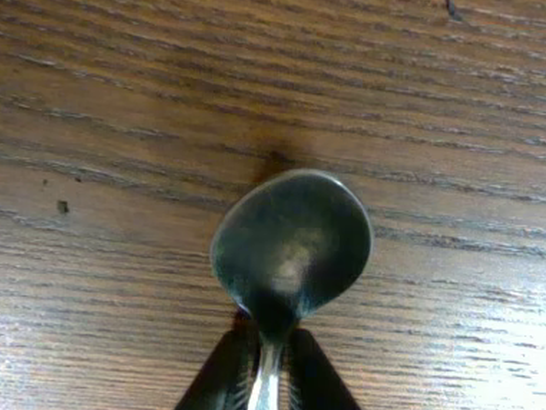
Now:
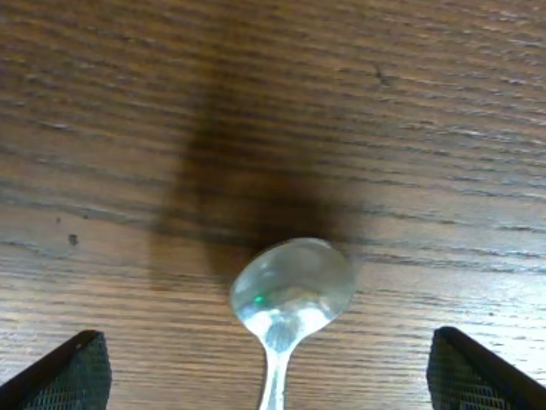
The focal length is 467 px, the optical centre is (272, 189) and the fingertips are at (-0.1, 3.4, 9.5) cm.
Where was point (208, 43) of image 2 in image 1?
out of view
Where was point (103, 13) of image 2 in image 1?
out of view
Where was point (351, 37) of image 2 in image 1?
out of view
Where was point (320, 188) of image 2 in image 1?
[368, 150]
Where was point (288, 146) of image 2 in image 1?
[330, 95]
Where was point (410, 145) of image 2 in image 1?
[482, 99]
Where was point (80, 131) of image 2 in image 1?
[72, 69]
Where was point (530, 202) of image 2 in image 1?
out of view
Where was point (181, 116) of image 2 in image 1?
[197, 53]
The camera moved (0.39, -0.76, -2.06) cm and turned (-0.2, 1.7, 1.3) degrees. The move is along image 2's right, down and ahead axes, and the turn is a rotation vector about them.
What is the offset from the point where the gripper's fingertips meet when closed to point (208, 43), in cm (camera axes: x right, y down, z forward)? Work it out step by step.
In image 1: out of view, so can't triangulate
Depth by eye ≈ 9.6 cm
Right of the camera = (x - centre x) * depth / focal length = (208 - 272) * 9.6 / 467 = -1.3 cm
Down from the camera = (y - centre y) * depth / focal length = (43 - 189) * 9.6 / 467 = -3.0 cm
From the fingertips = (right, down, depth) - fingertips = (-1.3, -3.0, 9.6) - (-0.1, 3.4, 9.5) = (-1.2, -6.4, 0.1) cm
Between the fingers? no
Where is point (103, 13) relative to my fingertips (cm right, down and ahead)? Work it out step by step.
In image 1: out of view, so can't triangulate
Depth by eye ≈ 9.3 cm
Right of the camera = (x - centre x) * depth / focal length = (103 - 272) * 9.3 / 467 = -3.4 cm
Down from the camera = (y - centre y) * depth / focal length = (13 - 189) * 9.3 / 467 = -3.5 cm
From the fingertips = (right, down, depth) - fingertips = (-3.4, -3.5, 9.3) - (-0.1, 3.4, 9.5) = (-3.3, -6.9, -0.2) cm
Between the fingers? no
